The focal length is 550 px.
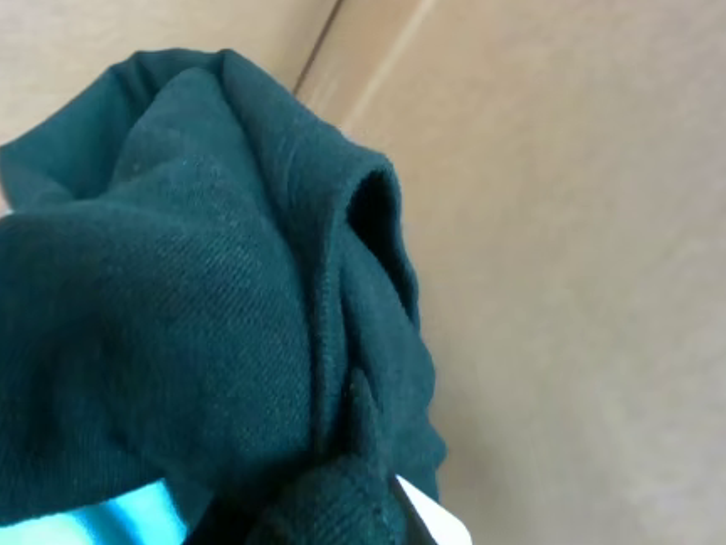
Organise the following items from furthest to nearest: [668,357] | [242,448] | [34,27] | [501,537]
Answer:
[34,27] > [501,537] > [668,357] > [242,448]

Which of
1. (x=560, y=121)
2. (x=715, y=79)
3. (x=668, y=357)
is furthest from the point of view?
(x=560, y=121)

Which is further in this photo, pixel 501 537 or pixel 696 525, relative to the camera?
pixel 501 537

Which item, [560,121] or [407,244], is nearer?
[560,121]

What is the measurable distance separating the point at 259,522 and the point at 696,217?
0.219 metres

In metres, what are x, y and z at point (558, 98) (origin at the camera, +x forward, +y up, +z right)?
(0.262, 0.081, 0.090)

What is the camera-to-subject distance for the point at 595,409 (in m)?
0.261

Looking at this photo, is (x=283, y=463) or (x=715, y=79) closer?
(x=283, y=463)

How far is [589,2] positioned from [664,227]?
0.104 meters

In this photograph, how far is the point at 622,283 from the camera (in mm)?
247

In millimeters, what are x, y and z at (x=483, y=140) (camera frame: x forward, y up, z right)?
(297, 70, 63)

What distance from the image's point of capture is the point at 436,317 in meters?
0.333

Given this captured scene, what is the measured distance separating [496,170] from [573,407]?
0.406ft

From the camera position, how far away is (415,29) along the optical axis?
1.074 ft

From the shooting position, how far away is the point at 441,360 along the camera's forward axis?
33.3 centimetres

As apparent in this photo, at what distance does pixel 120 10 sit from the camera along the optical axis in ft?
1.212

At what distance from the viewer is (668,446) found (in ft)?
0.781

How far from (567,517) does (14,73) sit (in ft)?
1.482

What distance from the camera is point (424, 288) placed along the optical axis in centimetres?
33.9

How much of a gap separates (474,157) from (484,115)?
0.022 m

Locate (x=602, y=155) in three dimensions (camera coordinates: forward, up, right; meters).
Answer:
(0.249, 0.051, 0.105)

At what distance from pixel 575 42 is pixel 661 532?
8.53 inches

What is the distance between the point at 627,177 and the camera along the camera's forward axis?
0.791 ft
